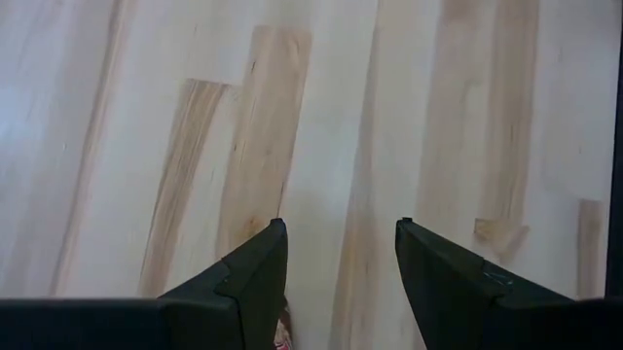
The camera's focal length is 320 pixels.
Tell me if point (200, 287) is nearer to the camera than 2 in.

No.

How far would I have to move to get from point (597, 67) to point (200, 287) in a straight line? (Unit: inches) Reply in plain English.

I get 12.3 in.

What is the distance between the camera and point (20, 123)? (Unit: inches) Reply in plain English.

It's 8.5 in away.

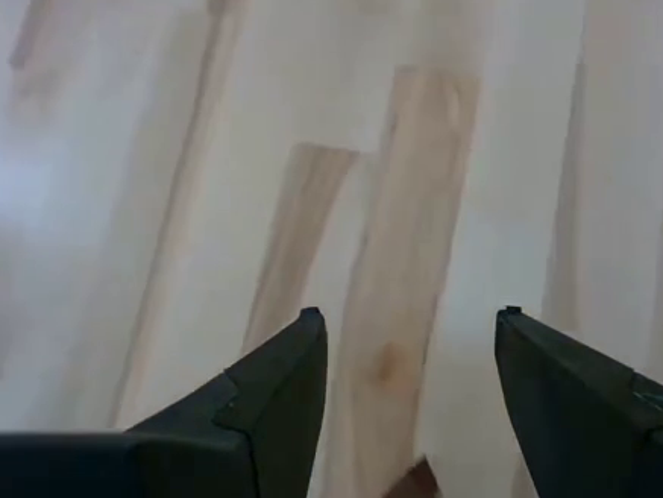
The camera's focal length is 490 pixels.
Tell me if point (120, 35) is nearer to the camera than 5.8 in.

No.

How far would I have to move to get from point (199, 377) to point (266, 337) in a straight line? (Unit: inches) Reply in plain English.

I get 1.5 in.

What is the distance between the camera and point (266, 337)? (Unit: inches) Reply in plain English.

It's 9.3 in away.

